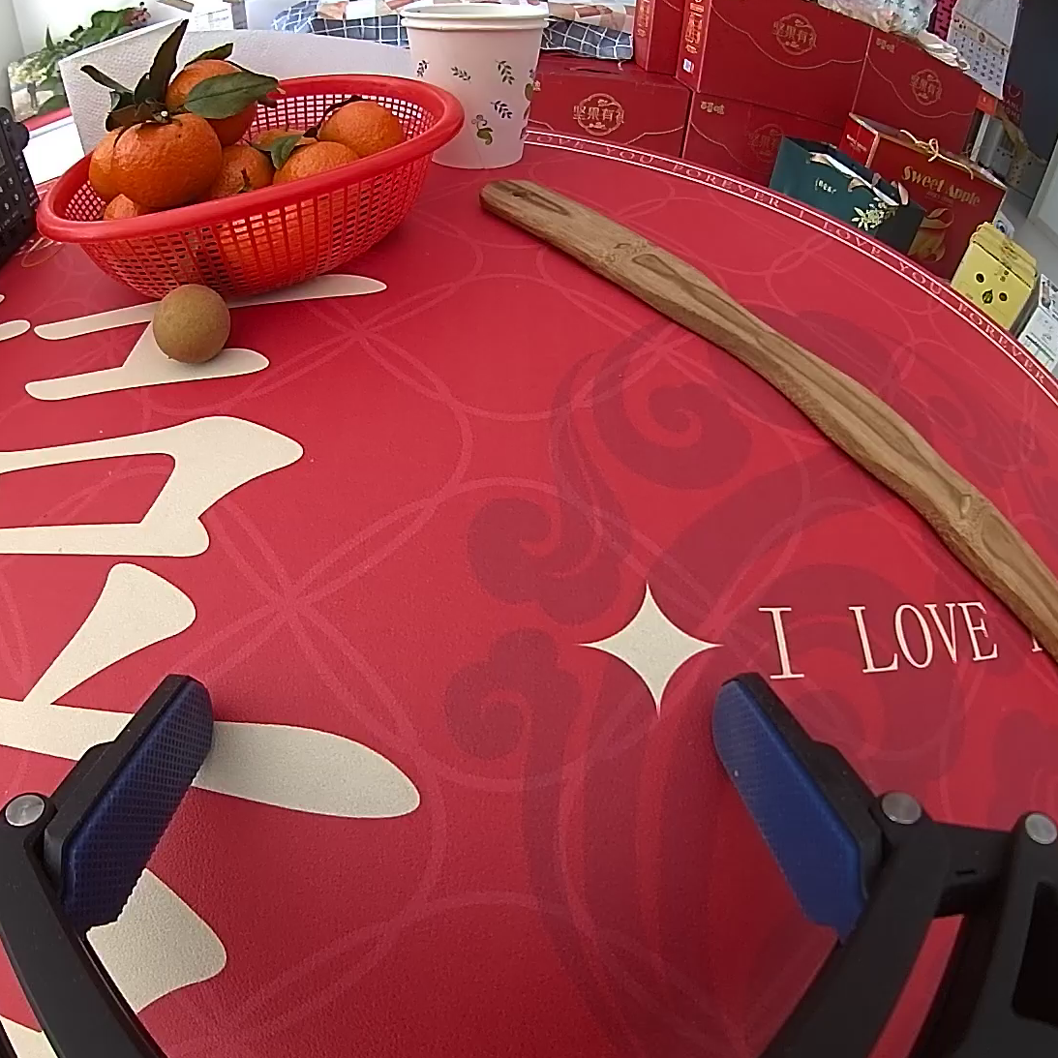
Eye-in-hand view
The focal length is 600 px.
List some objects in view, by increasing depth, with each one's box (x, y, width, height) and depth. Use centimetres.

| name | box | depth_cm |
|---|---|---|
| round brown fruit | [112, 113, 110, 97] | 15.6 |
| round brown fruit | [151, 285, 79, 79] | 16.1 |
| red plastic basket | [38, 75, 426, 223] | 16.3 |
| round brown fruit | [88, 128, 36, 73] | 18.2 |
| round brown fruit | [166, 59, 90, 87] | 18.5 |
| round brown fruit | [274, 141, 85, 43] | 18.6 |
| round brown fruit | [210, 144, 64, 55] | 19.0 |
| round brown fruit | [319, 100, 86, 57] | 20.3 |
| white paper cup | [400, 2, 149, 167] | 21.1 |
| dark green gift box | [770, 137, 154, 116] | 84.0 |
| red gift box | [529, 53, 162, 104] | 98.2 |
| red gift box | [682, 93, 159, 93] | 98.8 |

